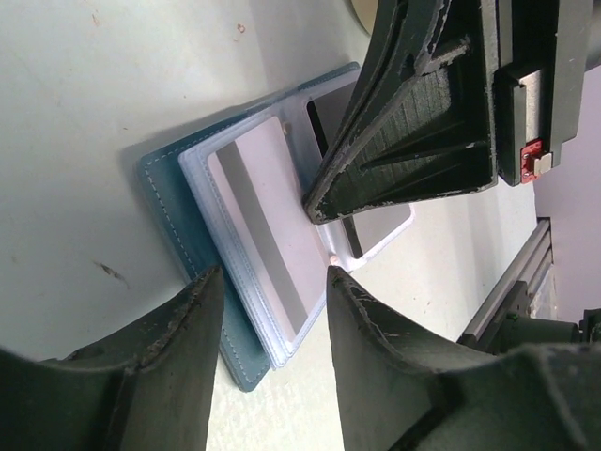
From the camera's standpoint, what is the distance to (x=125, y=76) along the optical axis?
0.134 meters

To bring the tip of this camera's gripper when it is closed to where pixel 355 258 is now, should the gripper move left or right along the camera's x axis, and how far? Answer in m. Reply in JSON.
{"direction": "right", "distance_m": 0.039}

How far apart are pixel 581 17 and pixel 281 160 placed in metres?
0.111

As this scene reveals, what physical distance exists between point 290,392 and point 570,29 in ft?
0.578

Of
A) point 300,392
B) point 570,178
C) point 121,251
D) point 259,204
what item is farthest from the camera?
point 570,178

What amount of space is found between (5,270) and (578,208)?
732 millimetres

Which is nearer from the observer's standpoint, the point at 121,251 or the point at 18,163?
the point at 18,163

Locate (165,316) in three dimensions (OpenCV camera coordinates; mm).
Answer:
(-32, 22, 94)

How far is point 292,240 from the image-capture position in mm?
178

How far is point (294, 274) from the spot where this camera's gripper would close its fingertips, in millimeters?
30

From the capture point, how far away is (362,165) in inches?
6.72

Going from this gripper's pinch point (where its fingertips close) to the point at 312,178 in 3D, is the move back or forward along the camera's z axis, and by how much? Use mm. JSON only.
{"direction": "forward", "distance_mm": 45}

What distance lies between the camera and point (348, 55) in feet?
0.780

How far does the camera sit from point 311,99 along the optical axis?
0.192 meters

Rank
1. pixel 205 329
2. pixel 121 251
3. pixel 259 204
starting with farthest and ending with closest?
pixel 259 204, pixel 121 251, pixel 205 329

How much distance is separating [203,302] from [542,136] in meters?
0.136

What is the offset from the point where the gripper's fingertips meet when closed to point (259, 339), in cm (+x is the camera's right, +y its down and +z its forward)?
(-0.7, 2.8, 1.5)

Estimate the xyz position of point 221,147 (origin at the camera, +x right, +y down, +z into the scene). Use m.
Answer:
(-0.030, -0.029, 0.148)

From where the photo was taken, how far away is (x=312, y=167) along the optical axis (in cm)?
19.4

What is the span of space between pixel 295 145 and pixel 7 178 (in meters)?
0.113

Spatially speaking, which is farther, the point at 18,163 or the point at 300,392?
the point at 300,392

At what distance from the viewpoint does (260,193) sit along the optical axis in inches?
6.42

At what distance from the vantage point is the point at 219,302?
0.131 metres

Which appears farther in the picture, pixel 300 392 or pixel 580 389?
pixel 300 392

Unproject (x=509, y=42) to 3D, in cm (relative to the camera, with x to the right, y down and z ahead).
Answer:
(6.8, -6.0, 13.5)

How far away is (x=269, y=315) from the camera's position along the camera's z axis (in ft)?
0.533
